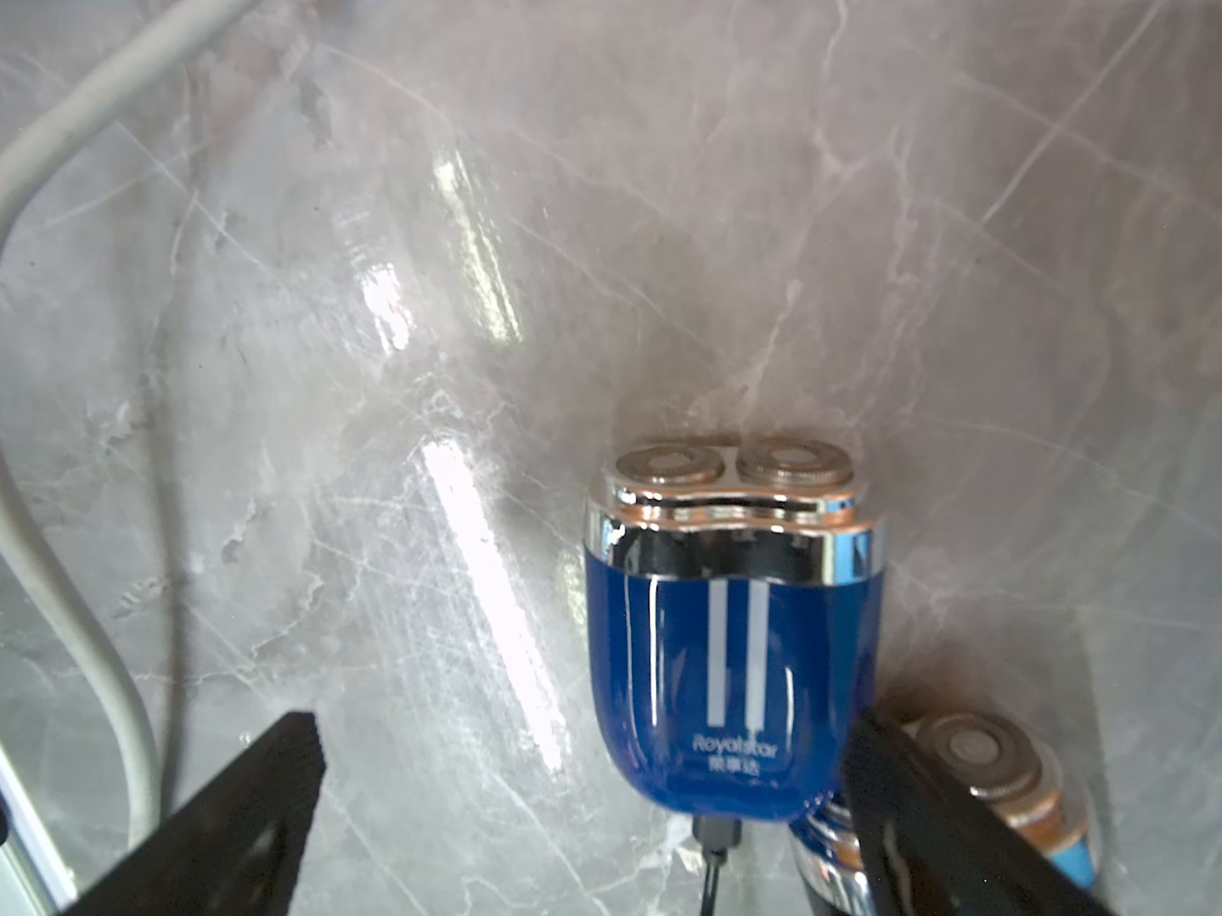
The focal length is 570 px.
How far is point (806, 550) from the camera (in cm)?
10.1
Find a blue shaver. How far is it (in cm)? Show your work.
Position in the image: (736, 553)
Edge pixels: (589, 636), (878, 625)
Size in the image = √((878 − 589)² + (636 − 625)²) = 289 px
Real size ≈ 5.4 cm
Depth = focal length × real size / size in the image = 570 × 5.4 / 289 = 10.7 cm
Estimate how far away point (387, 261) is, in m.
0.129
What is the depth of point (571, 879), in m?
0.157
